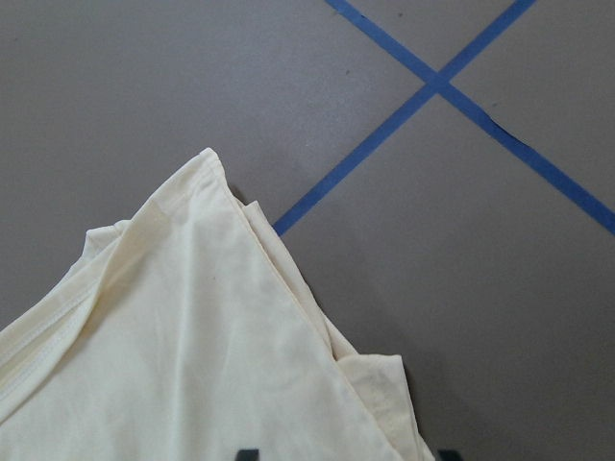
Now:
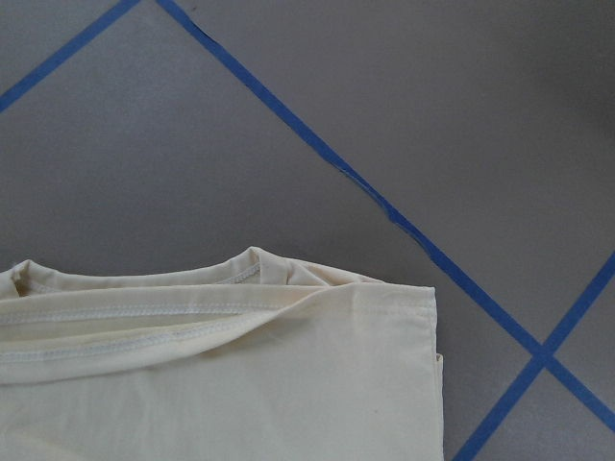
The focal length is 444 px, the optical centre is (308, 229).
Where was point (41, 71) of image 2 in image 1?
[321, 188]
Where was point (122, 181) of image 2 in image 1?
[414, 322]
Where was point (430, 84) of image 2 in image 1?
out of view
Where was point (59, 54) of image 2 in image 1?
[338, 168]
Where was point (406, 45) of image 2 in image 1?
out of view
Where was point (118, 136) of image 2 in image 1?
[408, 266]
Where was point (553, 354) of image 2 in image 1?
out of view
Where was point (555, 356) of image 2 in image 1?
out of view
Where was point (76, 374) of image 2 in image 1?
out of view
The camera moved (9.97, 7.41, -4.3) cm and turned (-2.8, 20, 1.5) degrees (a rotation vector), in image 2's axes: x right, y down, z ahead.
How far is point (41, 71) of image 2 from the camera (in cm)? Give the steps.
Same point in image 1: (321, 188)
Lens distortion: small
Corrected for the turn = (321, 188) rotated by (2.8, -20, -1.5) degrees = (159, 165)
Shift in x = 159 - 41 = 118 px
Pixels from centre = 159 - 308 = -149 px
Depth = (focal length × move right - pixels from centre × move ahead) / shift = (444 × 9.97 - (-149) × (-4.3)) / 118 = (4426.68 - 640.7) / 118 = 3785.98 / 118 = 32.1 cm
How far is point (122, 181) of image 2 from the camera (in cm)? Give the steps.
Same point in image 1: (414, 322)
Lens distortion: small
Corrected for the turn = (414, 322) rotated by (2.8, -20, -1.5) degrees = (259, 297)
Shift in x = 259 - 122 = 137 px
Pixels from centre = 259 - 308 = -49 px
Depth = (focal length × move right - pixels from centre × move ahead) / shift = (444 × 9.97 - (-49) × (-4.3)) / 137 = (4426.68 - 210.7) / 137 = 4215.98 / 137 = 30.8 cm
